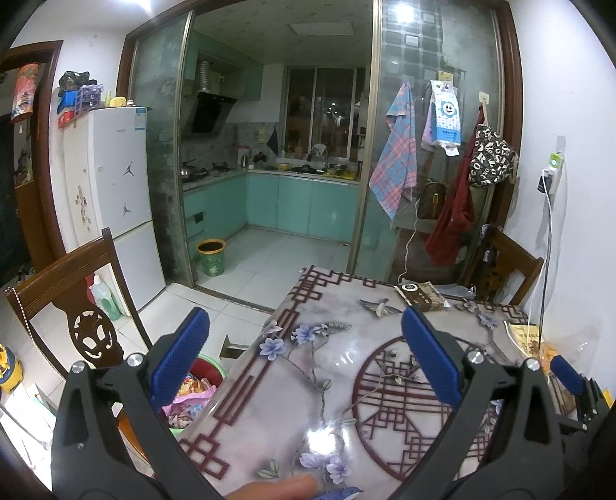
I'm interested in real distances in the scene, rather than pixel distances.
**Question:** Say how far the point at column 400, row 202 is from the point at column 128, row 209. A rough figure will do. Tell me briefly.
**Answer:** Estimated: 165 cm.

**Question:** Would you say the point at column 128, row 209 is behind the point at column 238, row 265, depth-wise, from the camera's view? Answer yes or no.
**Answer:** No

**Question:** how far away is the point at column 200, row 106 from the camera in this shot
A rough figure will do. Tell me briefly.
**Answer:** 201 cm or so.

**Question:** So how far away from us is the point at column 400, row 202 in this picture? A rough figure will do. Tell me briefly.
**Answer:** Estimated at 106 cm.

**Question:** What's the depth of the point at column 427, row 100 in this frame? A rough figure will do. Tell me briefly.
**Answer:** Somewhere near 86 cm.

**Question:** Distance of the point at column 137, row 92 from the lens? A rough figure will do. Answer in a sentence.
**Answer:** It's about 123 cm away.

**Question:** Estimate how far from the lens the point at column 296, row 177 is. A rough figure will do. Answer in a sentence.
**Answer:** That's 262 cm.

